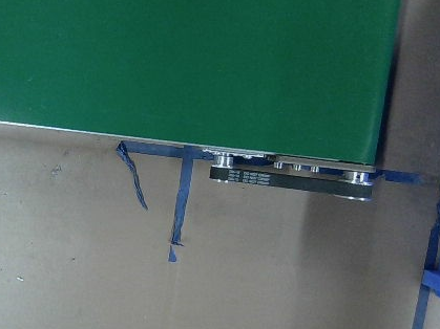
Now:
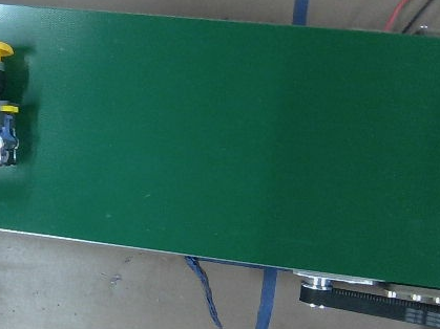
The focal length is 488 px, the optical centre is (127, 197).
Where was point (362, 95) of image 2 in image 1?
[258, 0]
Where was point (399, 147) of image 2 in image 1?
[286, 44]
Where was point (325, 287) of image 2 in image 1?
[229, 165]
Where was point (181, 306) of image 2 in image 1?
[113, 191]
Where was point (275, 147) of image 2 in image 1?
[188, 43]
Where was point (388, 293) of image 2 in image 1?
[275, 165]
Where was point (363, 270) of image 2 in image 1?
[256, 145]
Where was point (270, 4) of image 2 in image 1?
out of view
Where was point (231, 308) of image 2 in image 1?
[155, 192]
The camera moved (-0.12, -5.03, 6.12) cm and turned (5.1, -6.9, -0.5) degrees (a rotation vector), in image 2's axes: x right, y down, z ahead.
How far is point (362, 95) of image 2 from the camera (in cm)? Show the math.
Match in image 1: (258, 0)
Lens distortion: small
With the camera's turn undone = (258, 0) rotated by (-5.1, 6.9, 0.5) degrees = (320, 44)
Disparity in y = 44 - 95 = -51 px
Pixels from centre = 44 - 197 = -153 px
Depth = (focal length · move down - pixels from centre · move ahead) / disparity = (488 · (-5.03) - (-153) · 6.12) / (-51) = (-2454.64 - (-936.36)) / (-51) = -1518.28 / (-51) = 29.8 cm
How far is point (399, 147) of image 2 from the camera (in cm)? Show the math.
Match in image 1: (286, 44)
Lens distortion: small
With the camera's turn undone = (286, 44) rotated by (-5.1, 6.9, 0.5) degrees = (350, 86)
Disparity in y = 86 - 147 = -61 px
Pixels from centre = 86 - 197 = -111 px
Depth = (focal length · move down - pixels from centre · move ahead) / disparity = (488 · (-5.03) - (-111) · 6.12) / (-61) = (-2454.64 - (-679.32)) / (-61) = -1775.32 / (-61) = 29.1 cm
